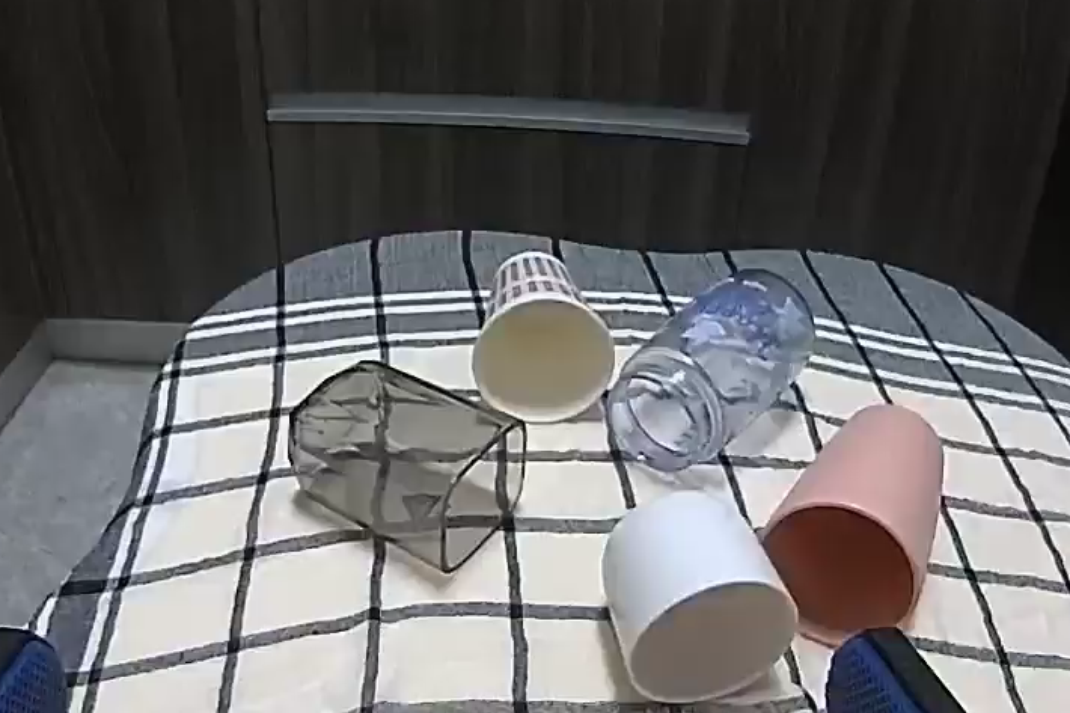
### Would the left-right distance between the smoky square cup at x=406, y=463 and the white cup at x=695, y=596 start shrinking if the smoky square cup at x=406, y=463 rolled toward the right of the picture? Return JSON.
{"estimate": "yes"}

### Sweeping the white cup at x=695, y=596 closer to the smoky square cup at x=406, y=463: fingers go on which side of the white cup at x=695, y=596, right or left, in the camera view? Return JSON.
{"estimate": "right"}

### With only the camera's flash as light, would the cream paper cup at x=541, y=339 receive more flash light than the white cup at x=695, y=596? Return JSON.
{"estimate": "no"}

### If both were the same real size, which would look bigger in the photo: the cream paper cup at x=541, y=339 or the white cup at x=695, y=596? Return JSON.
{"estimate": "the white cup"}

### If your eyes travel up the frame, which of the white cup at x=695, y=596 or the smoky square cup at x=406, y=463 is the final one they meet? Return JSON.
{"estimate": "the smoky square cup"}

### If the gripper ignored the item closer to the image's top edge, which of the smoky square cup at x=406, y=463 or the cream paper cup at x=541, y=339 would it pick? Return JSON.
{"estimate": "the smoky square cup"}

